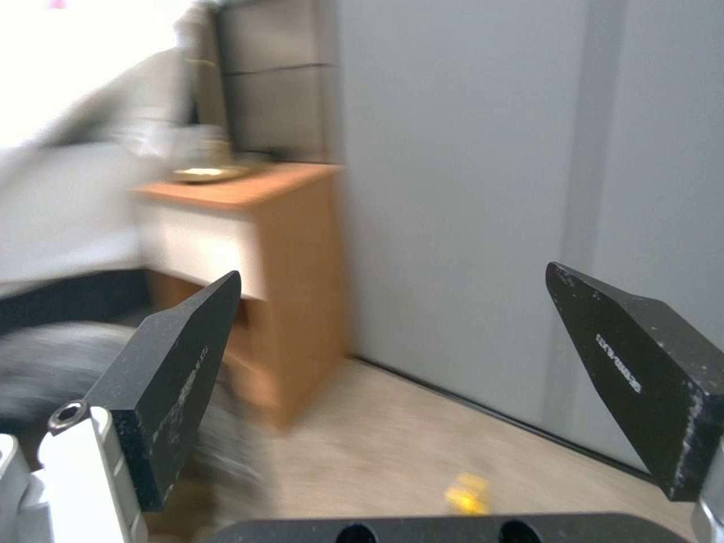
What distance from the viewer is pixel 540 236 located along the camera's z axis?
665mm

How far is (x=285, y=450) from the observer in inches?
33.23

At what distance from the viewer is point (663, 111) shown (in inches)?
19.64

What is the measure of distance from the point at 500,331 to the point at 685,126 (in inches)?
16.46

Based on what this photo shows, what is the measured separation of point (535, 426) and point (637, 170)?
0.480 m

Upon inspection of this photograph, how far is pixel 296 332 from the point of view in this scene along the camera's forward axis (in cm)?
89.9

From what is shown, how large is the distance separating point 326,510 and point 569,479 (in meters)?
0.488

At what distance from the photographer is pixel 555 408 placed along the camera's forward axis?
0.796m

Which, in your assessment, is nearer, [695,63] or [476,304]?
[695,63]

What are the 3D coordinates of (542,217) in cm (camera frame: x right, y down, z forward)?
(32.3, -7.3, 64.9)

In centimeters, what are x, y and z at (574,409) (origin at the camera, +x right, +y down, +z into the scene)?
(45.4, 22.1, 77.6)

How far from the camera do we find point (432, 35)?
24.62 inches

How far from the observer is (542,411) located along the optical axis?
2.675 ft

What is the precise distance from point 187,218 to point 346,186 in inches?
14.05

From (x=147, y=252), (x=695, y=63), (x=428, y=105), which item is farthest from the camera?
(x=147, y=252)

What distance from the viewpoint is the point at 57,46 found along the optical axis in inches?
29.30

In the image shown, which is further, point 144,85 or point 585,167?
point 144,85

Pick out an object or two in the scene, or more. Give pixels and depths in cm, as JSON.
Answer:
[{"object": "yellow wrapper", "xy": [467, 494], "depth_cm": 71.5}]
